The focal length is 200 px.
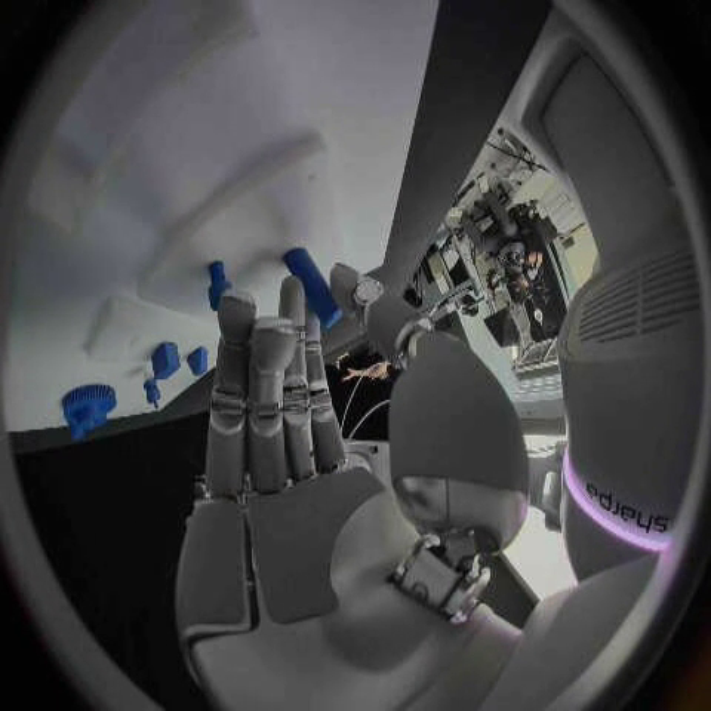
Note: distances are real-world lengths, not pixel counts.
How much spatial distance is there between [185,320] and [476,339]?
360.5 cm

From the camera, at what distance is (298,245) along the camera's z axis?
11.8 cm

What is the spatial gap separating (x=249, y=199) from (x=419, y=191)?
126mm

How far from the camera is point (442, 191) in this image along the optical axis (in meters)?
0.14

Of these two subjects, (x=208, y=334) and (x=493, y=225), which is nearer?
(x=208, y=334)

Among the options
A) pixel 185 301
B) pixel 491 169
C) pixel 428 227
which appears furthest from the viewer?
pixel 491 169

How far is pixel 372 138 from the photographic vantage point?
0.07m

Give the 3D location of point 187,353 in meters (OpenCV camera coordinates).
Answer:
(-0.148, 0.000, 0.143)

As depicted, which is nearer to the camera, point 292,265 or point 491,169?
point 292,265

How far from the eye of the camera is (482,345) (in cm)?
291.2

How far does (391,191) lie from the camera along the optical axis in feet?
0.38

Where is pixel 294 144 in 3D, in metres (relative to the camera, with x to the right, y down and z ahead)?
(-0.023, -0.068, 0.061)

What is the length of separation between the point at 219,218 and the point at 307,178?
0.140ft

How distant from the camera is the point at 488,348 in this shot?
288.1cm

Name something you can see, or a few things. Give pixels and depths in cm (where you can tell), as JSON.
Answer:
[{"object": "blue peg", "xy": [313, 286], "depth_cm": 10.9}, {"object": "gear", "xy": [89, 408]}, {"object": "board", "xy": [239, 217], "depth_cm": 7.4}]

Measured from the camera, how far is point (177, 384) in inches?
7.79

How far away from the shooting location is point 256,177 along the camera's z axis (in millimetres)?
64

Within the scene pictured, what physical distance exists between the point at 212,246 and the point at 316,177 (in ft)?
0.19
